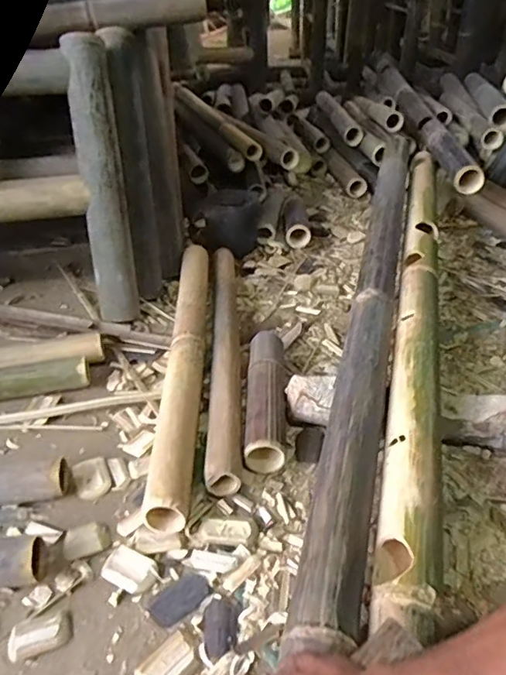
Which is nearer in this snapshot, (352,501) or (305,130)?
(352,501)

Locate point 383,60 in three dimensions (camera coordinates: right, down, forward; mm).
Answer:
(526, -1116, 2118)

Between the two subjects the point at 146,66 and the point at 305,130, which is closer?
the point at 146,66

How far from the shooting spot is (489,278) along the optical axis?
3.598 ft

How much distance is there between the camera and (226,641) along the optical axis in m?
0.528

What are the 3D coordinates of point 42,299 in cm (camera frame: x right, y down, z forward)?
(-42.9, -7.7, 107.2)

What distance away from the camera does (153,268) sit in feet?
3.443

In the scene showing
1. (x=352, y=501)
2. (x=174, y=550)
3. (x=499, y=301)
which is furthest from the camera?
(x=499, y=301)

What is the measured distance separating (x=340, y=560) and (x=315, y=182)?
1277mm

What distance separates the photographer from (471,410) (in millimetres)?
723

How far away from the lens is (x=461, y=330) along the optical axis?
0.945 m

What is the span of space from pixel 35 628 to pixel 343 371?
46.8 centimetres

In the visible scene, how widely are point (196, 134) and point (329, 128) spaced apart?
48.6 cm

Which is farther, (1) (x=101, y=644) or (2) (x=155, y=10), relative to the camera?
(2) (x=155, y=10)

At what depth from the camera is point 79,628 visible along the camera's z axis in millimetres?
548

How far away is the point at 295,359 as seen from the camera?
89.8 centimetres

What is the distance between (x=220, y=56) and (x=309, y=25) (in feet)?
1.772

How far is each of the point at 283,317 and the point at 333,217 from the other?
1.590ft

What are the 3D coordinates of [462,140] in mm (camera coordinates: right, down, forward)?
(595, -560, 1493)

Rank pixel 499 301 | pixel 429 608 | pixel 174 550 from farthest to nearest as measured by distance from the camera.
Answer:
pixel 499 301
pixel 174 550
pixel 429 608

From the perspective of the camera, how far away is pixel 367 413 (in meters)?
0.643

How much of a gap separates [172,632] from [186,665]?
0.125 ft

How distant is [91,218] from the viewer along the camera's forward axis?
3.056 feet
